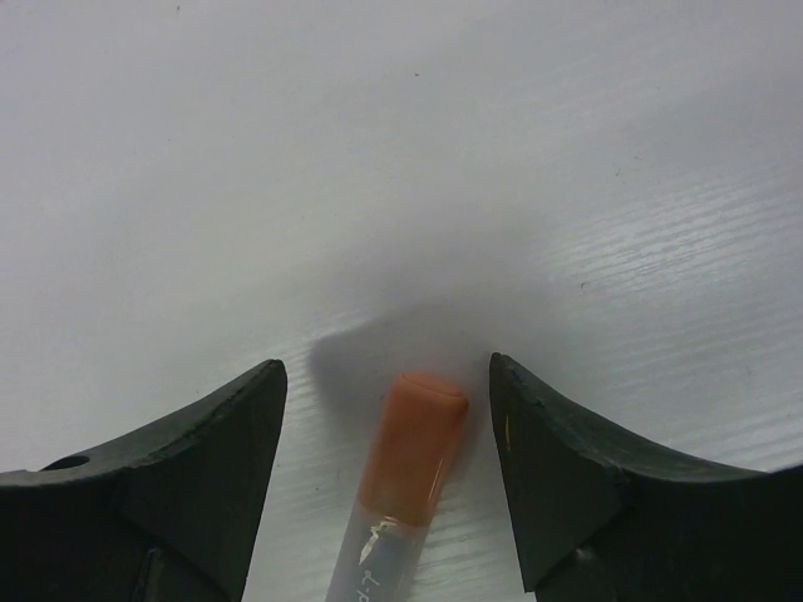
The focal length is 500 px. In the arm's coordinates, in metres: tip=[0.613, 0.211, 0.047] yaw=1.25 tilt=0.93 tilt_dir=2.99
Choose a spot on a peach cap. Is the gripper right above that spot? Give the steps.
Peach cap: at (422, 425)
Going straight down, the gripper lands at: (394, 365)
Gap right in the picture ~ 0.011 m
Gap up in the picture ~ -0.015 m
Picture right, in the arm's axes = (cos(yaw), sin(yaw)) = (cos(1.25), sin(1.25)) = (0.315, 0.949)
Picture up, in the arm's axes = (-sin(yaw), cos(yaw)) = (-0.949, 0.315)
Move = gap right * picture right + gap up * picture up = 0.011 * (0.315, 0.949) + (-0.015) * (-0.949, 0.315) = (0.018, 0.006) m
New position = tip + move = (0.613, 0.211) + (0.018, 0.006) = (0.631, 0.217) m
Distance to move = sqrt(0.018**2 + 0.006**2) = 0.019 m
Lined up (within 0.02 m)? 0.019 < 0.02, so yes
